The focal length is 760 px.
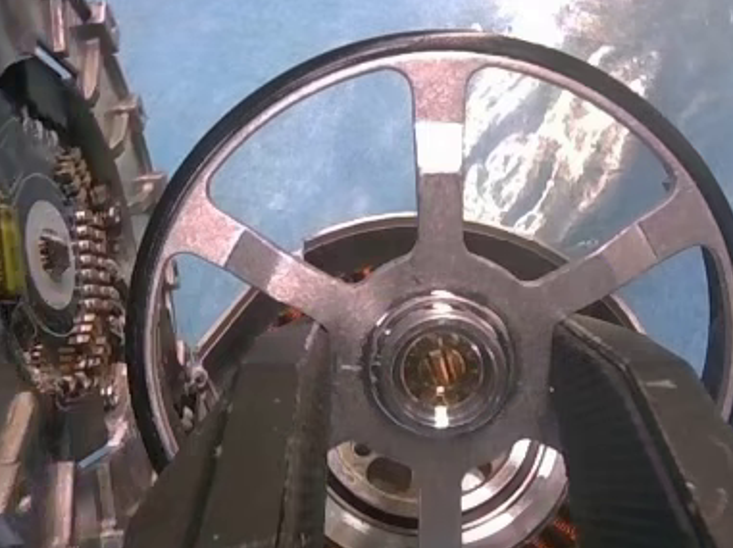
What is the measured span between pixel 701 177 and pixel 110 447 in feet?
0.294

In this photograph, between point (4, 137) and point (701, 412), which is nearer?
point (701, 412)

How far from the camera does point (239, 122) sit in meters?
0.097

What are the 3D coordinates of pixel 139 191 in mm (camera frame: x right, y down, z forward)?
(-42, -15, 141)

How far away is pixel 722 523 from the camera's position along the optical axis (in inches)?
2.34

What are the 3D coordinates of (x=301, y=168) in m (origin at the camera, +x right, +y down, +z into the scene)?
(-0.018, -0.030, 0.215)

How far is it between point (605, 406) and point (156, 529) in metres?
0.044

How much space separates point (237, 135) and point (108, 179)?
44 millimetres

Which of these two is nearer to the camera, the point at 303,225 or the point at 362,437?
the point at 362,437

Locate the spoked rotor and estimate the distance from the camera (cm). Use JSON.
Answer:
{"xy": [435, 195], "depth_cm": 9.5}

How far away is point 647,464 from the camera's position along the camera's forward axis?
6.7cm

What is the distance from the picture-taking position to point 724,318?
102 millimetres

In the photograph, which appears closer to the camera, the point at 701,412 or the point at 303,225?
the point at 701,412

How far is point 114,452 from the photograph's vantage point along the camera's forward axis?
11.2 cm

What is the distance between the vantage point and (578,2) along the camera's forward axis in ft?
0.859

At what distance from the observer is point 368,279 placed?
0.095 metres

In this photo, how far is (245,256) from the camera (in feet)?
0.317

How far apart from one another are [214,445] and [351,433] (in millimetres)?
31
